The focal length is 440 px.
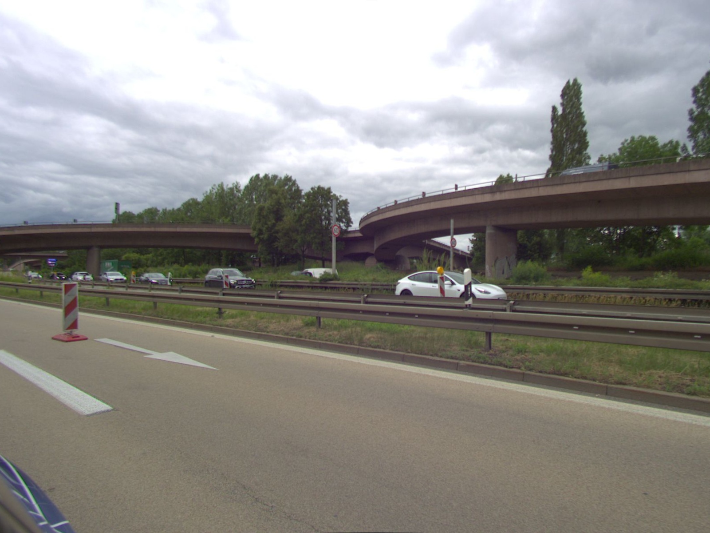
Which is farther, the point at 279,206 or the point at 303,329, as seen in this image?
the point at 279,206

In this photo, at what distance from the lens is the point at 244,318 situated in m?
11.6

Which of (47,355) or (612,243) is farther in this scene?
(612,243)

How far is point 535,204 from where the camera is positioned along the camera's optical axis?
33426 mm

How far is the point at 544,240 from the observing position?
52877 mm

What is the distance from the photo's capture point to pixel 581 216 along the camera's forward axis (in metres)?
30.5

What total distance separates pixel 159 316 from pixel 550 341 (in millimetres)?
11301

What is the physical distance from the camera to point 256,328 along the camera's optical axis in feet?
34.1

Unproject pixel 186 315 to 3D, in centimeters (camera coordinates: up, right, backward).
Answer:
(-138, -489, -1312)

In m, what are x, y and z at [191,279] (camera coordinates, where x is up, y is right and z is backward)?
(-1.17, -15.69, -43.31)

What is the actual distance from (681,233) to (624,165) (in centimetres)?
2215

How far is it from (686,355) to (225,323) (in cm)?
963

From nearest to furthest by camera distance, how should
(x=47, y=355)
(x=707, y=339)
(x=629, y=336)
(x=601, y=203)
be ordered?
(x=707, y=339), (x=629, y=336), (x=47, y=355), (x=601, y=203)

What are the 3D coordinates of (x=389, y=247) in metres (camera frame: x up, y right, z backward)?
(2.62, 4.97, -61.78)

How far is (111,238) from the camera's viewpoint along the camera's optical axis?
7227cm

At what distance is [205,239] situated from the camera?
74.7 metres

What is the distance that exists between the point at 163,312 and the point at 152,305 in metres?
2.22

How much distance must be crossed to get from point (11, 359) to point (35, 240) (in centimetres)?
7945

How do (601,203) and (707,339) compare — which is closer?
(707,339)

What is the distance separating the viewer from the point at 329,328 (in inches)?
372

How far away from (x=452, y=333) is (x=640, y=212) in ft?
85.1

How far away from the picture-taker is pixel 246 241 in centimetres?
7707

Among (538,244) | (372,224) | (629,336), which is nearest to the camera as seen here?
(629,336)
